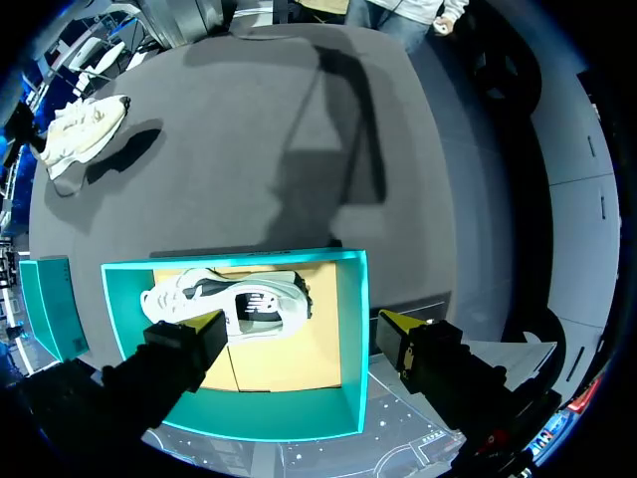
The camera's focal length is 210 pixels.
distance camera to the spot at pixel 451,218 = 386 mm
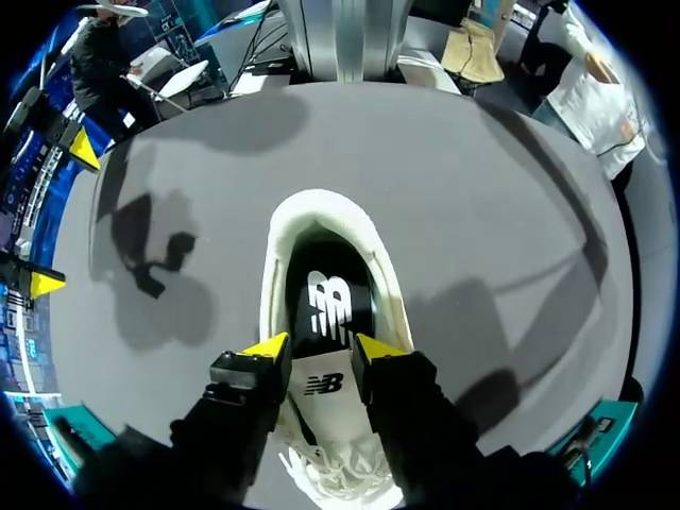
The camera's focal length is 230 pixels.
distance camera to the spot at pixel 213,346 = 189 mm
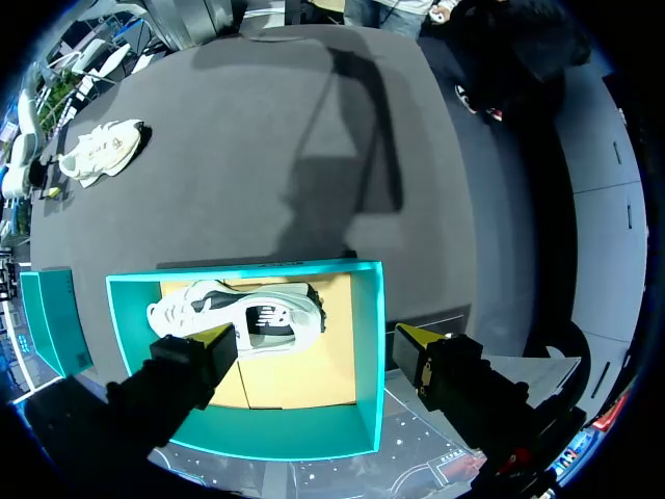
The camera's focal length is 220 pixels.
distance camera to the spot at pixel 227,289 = 306 mm
